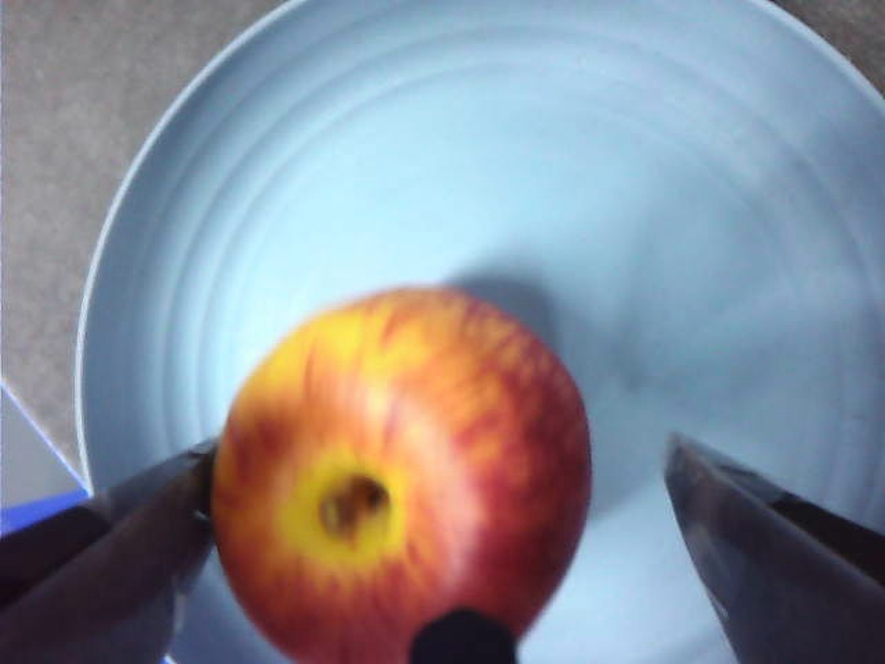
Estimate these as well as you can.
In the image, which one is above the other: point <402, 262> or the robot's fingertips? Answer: point <402, 262>
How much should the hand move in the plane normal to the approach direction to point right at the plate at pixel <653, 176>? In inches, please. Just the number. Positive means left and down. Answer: [-1.9, -2.1]
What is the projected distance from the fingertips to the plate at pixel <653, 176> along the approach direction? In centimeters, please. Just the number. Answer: 3.5
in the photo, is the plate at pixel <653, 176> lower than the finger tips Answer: no
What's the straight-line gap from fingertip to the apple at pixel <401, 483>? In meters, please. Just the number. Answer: 0.039
